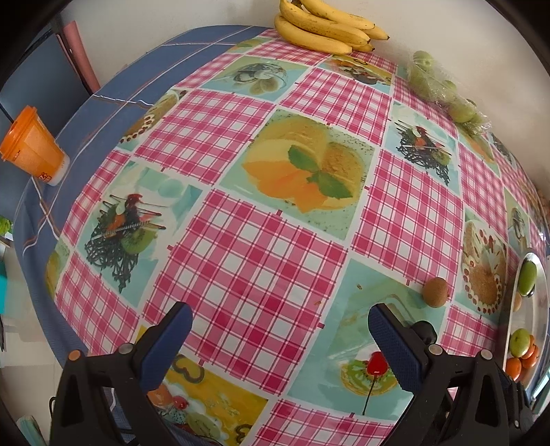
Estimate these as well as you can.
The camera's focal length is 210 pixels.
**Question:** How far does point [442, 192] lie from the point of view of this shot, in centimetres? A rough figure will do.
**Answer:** approximately 18 centimetres

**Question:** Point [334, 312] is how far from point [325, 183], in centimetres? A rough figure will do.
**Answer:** approximately 10 centimetres

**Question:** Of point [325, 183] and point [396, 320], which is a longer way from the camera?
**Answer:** point [325, 183]

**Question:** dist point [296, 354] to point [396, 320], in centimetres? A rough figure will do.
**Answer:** approximately 8 centimetres

